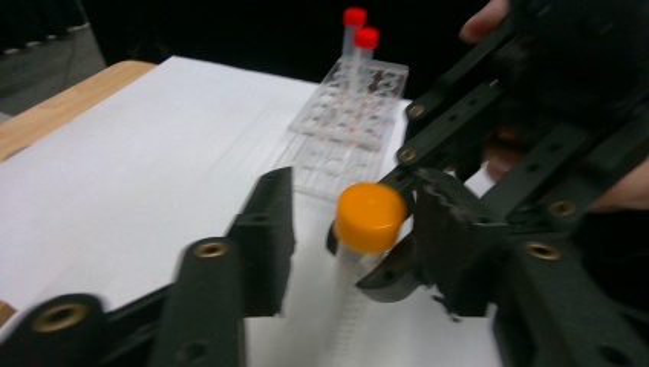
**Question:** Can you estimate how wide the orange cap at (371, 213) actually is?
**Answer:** 0.019 meters

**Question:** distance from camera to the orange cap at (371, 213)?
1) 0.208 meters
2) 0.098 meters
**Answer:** 2

